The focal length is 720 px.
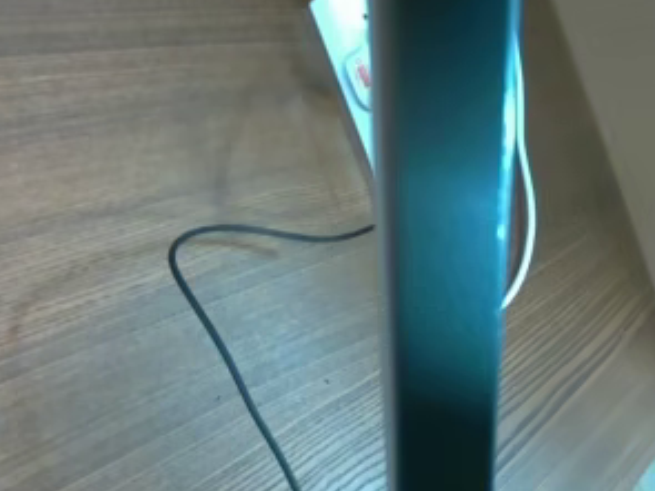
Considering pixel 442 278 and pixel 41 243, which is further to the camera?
pixel 41 243

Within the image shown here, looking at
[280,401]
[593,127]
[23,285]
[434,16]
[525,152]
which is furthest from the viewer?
[593,127]

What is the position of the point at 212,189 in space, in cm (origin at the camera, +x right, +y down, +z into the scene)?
(-7.5, -3.7, 51.3)

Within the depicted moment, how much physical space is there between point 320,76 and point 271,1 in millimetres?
67

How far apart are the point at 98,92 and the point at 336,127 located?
0.19 meters

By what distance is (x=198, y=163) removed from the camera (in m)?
0.51

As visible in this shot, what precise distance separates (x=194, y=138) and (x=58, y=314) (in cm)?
15.3

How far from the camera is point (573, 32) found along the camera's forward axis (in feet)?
2.84

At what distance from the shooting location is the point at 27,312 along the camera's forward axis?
1.375ft

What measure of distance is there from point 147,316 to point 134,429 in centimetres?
6.8

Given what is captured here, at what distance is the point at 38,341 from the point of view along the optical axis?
0.42m

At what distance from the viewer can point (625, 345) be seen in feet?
2.63

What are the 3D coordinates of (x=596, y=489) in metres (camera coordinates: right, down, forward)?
(0.280, 0.255, 0.702)

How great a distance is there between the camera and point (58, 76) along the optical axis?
18.42 inches

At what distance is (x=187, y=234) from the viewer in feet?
1.61

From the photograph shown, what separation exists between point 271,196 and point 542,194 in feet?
1.16

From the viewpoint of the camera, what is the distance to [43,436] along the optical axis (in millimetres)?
406

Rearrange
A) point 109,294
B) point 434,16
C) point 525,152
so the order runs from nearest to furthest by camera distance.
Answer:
1. point 434,16
2. point 109,294
3. point 525,152

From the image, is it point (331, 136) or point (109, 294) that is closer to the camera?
point (109, 294)

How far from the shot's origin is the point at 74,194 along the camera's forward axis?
45.3cm

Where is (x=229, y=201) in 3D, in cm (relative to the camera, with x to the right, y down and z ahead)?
(-6.5, -3.0, 51.9)

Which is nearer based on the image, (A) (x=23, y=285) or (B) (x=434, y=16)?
(B) (x=434, y=16)

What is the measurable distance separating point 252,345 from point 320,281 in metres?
0.08
